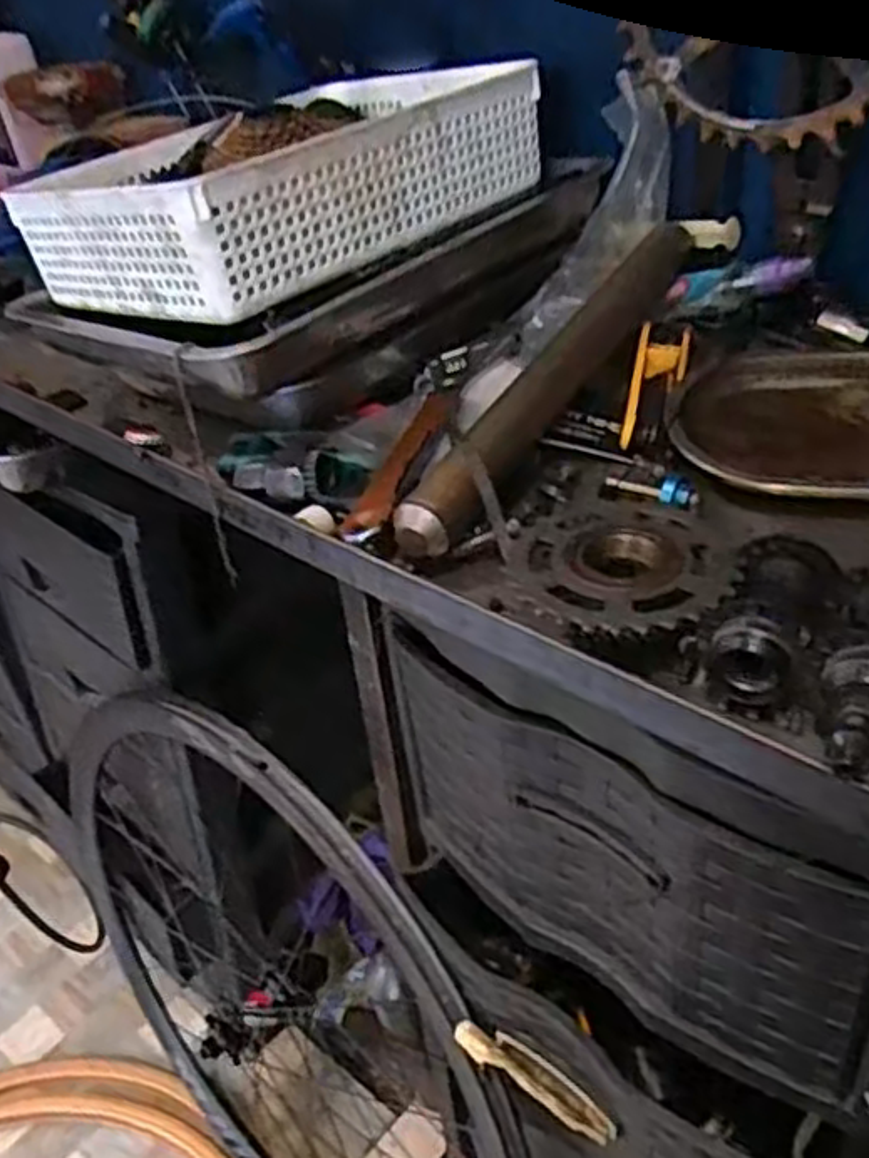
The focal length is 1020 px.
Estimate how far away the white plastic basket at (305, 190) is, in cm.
73.1
